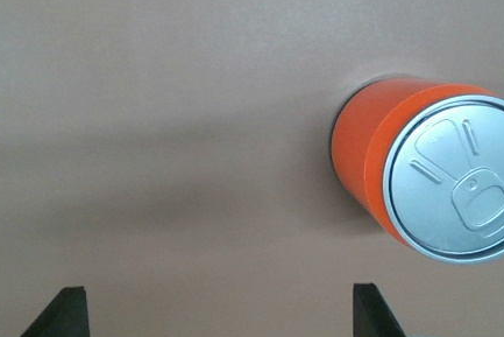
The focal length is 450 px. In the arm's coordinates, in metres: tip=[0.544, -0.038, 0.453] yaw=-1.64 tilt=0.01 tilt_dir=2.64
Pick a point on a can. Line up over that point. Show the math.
Can: pixel (448, 165)
Going straight down, the gripper lands at: (241, 128)
Gap right in the image ≈ 0.200 m
Gap up in the image ≈ -0.012 m
Image right, in the arm's axes = (cos(yaw), sin(yaw)) = (cos(-1.64), sin(-1.64)) = (-0.069, -0.998)
Image up, in the arm's axes = (-sin(yaw), cos(yaw)) = (0.998, -0.069)
Move = gap right · image right + gap up · image up = 0.200 · (-0.069, -0.998) + (-0.012) · (0.998, -0.069) = (-0.026, -0.199) m
Target = tip + move = (0.544, -0.038) + (-0.026, -0.199) = (0.518, -0.237) m
Length of the move = √((-0.026)² + (-0.199)²) = 0.201 m
Lined up to begin with (within 0.02 m)? 0.201 ≥ 0.02, so no
